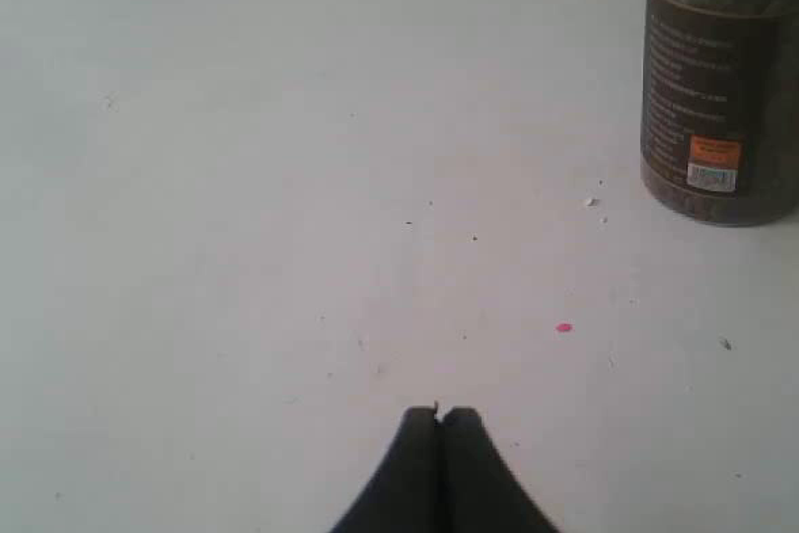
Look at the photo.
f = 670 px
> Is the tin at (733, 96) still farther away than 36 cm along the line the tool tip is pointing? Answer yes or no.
No
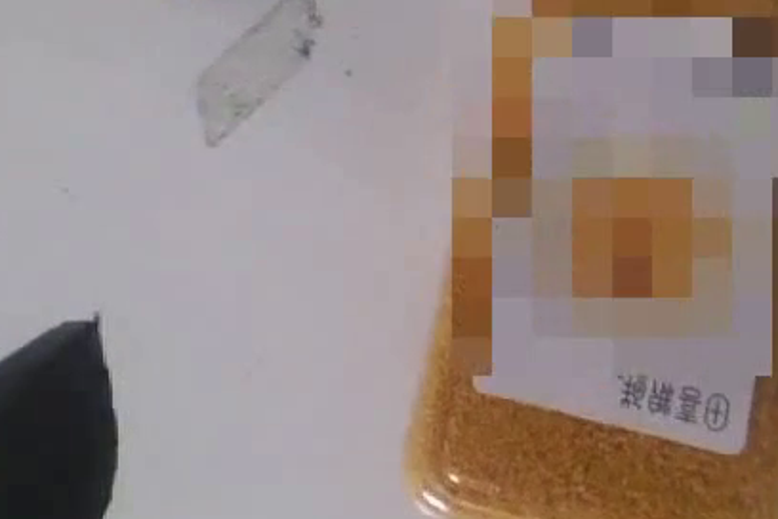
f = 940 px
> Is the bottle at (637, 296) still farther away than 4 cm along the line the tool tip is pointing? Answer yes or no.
Yes
